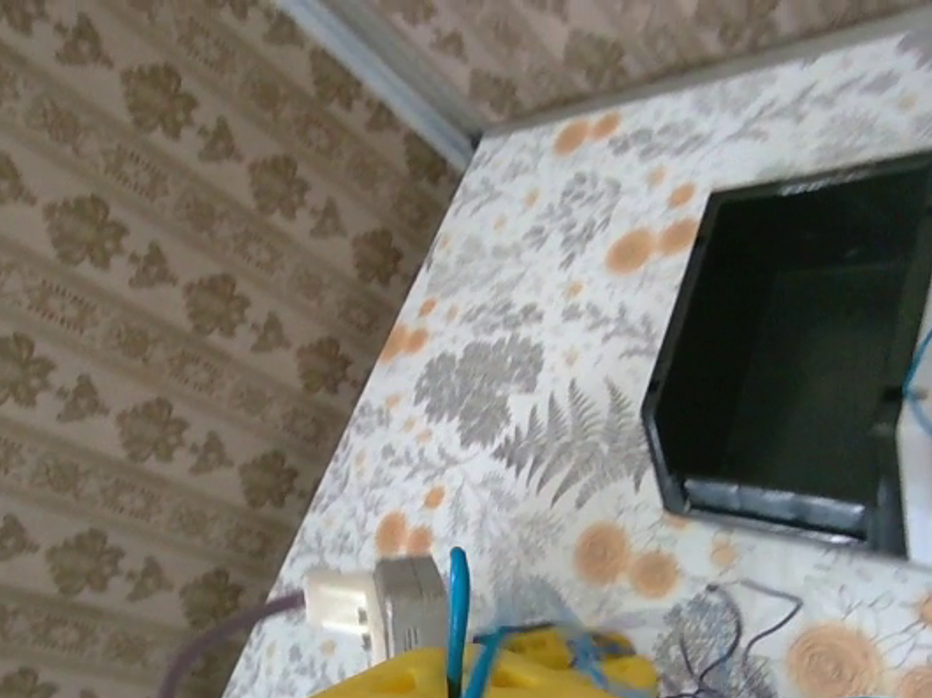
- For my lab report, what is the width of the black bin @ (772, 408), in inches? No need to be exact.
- 5 in.
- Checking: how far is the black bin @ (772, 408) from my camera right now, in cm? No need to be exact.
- 39 cm.
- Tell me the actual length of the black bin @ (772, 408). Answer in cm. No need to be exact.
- 18 cm.
